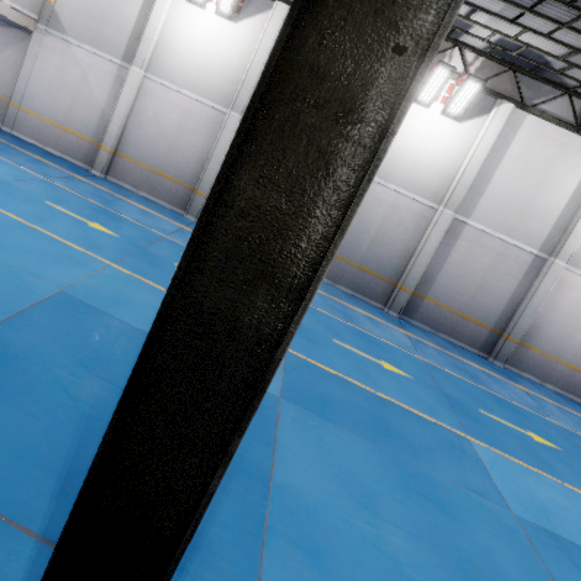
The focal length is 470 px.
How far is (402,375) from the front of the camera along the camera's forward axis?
1170cm

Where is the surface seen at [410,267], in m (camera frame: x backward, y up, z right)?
(-16.79, 0.90, 4.11)

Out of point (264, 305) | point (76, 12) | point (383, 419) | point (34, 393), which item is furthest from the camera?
point (76, 12)

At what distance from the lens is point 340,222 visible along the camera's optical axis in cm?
142

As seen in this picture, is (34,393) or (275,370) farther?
(34,393)

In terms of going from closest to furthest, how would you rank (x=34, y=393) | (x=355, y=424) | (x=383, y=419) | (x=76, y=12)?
(x=34, y=393)
(x=355, y=424)
(x=383, y=419)
(x=76, y=12)

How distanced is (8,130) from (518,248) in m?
18.9

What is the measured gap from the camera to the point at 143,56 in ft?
49.4

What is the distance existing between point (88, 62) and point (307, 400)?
1447 cm

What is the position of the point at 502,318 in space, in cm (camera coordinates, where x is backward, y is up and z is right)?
(-1742, -85, 731)

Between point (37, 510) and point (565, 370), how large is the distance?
1808cm

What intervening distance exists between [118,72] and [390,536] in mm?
15983

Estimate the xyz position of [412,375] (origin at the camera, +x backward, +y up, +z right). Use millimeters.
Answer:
(-12066, -1980, 2893)

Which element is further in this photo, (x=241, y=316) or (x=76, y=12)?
(x=76, y=12)

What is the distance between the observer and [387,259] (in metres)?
17.0

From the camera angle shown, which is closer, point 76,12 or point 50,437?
point 50,437

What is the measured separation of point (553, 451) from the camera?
11.9m

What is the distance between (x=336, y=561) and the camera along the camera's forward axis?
17.3 feet

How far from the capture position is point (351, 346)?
1190cm

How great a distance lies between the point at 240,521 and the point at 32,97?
16.9m

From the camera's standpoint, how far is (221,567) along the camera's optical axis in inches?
176

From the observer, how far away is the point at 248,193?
1398 mm

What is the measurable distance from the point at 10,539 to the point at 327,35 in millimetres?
4235
